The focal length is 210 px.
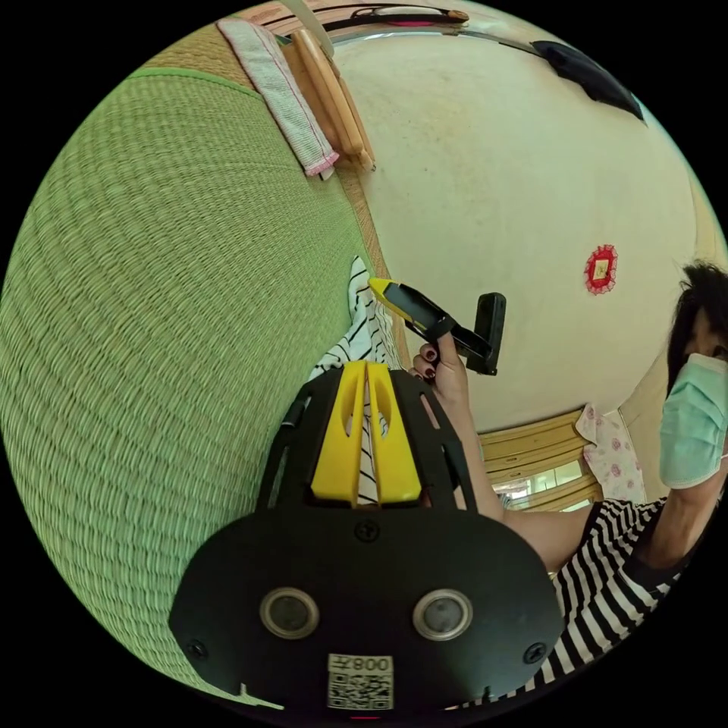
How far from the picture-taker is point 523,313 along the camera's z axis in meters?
1.103

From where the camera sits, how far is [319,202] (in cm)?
31.7

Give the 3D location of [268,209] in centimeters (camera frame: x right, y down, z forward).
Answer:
(-10.7, -17.5, 18.0)

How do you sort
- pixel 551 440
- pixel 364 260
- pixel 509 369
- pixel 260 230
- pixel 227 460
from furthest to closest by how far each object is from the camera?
pixel 551 440 → pixel 509 369 → pixel 364 260 → pixel 260 230 → pixel 227 460

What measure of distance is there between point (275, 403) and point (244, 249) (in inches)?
5.38

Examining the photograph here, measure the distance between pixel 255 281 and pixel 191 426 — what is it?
0.424 feet

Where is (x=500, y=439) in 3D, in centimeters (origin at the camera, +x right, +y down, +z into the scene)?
(182.2, 93.5, 245.3)

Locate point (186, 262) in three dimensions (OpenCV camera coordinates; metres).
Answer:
(-0.115, -0.069, 0.097)

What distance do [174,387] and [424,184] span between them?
106.9cm

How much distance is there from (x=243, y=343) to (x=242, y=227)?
0.356 ft

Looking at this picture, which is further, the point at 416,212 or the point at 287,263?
the point at 416,212

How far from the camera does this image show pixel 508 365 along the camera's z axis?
4.835ft

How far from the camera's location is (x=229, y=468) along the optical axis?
0.362 feet

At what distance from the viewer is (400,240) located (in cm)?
91.3

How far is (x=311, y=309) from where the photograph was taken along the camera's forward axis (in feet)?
0.838

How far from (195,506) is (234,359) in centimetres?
9.8

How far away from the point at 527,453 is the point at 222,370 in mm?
3240

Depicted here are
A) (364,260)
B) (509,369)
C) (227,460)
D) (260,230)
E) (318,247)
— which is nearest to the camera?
(227,460)

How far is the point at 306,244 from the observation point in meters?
0.263

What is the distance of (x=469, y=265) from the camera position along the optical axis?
951 millimetres

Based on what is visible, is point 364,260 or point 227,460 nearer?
point 227,460

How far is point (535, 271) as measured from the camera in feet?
2.882
